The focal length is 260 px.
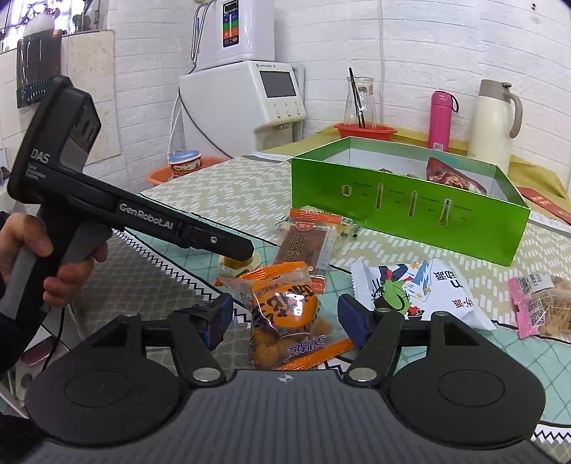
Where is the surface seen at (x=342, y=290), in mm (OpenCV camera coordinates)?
(44, 46, 206)

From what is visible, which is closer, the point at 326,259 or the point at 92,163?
the point at 326,259

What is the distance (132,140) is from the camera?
88.0 cm

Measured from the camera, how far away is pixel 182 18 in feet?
2.70

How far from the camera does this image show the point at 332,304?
0.19 metres

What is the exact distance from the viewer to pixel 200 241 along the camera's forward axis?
153 mm

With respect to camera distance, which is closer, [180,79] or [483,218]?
[483,218]

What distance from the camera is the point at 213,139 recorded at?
89.3cm

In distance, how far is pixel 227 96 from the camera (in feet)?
2.55

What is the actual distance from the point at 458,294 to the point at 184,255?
245mm

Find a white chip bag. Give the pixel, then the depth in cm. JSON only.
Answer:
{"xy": [420, 289], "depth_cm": 16.4}

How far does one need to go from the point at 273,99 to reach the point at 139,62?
0.60 m

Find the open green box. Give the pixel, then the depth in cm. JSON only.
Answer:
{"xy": [410, 213], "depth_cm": 25.3}

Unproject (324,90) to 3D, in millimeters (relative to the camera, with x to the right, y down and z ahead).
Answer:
(132, -489, 822)

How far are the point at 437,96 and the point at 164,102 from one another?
1009 millimetres

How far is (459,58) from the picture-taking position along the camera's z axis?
517 millimetres

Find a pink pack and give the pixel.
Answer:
(542, 303)

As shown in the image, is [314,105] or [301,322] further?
[314,105]

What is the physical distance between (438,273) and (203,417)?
187 mm

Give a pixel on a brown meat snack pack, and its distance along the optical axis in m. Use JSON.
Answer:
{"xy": [307, 245], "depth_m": 0.238}

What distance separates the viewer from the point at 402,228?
266 millimetres
